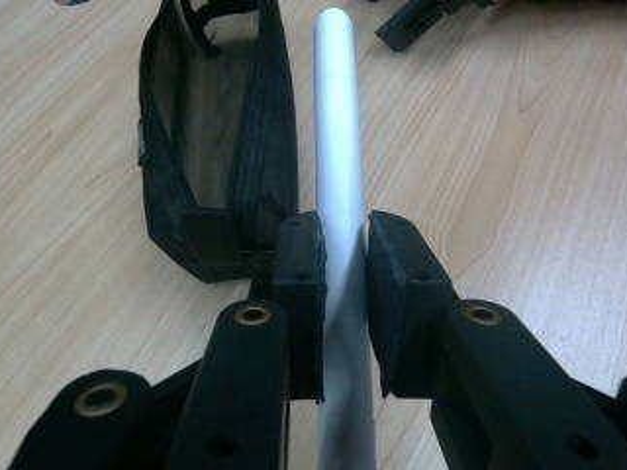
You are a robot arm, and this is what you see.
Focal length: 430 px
**Out of point 369,282 and point 48,75, which is closer in? Answer in JSON.**
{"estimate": "point 369,282"}

**What is the distance between the camera and point 202,375 in cm? Answer in JSON.**
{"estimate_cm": 6.0}

**How far is point 369,282 from point 202,375 in cm? Answer in JSON.**
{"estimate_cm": 5.0}

